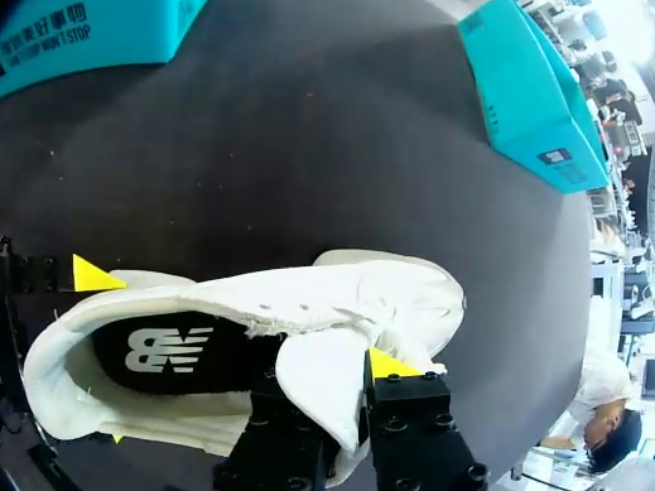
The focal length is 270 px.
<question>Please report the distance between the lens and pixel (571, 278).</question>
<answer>17 inches</answer>
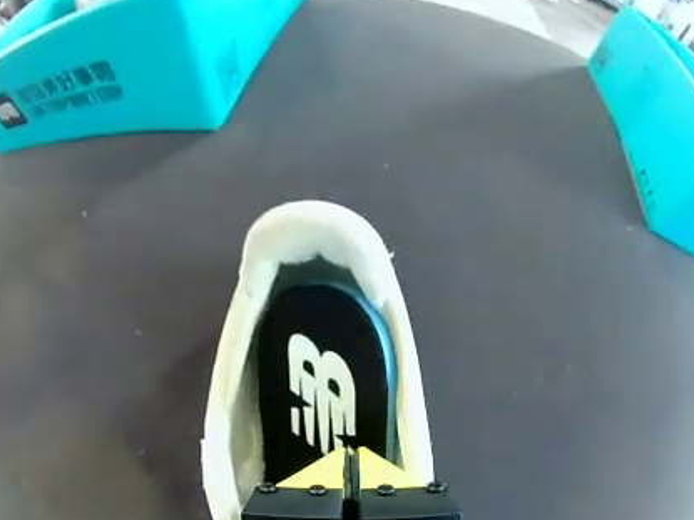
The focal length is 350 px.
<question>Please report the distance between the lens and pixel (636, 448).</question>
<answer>7 inches</answer>
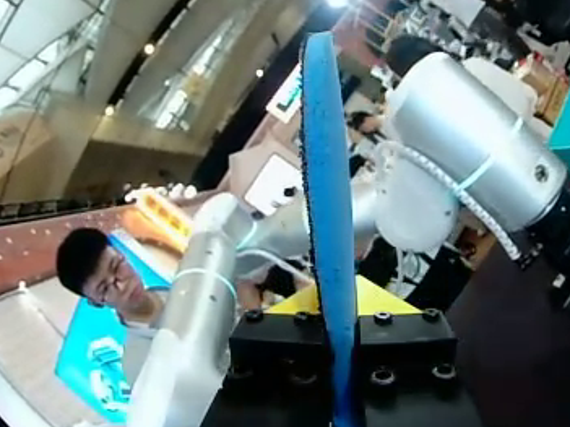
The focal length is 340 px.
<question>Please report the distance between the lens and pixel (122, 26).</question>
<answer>176 inches</answer>
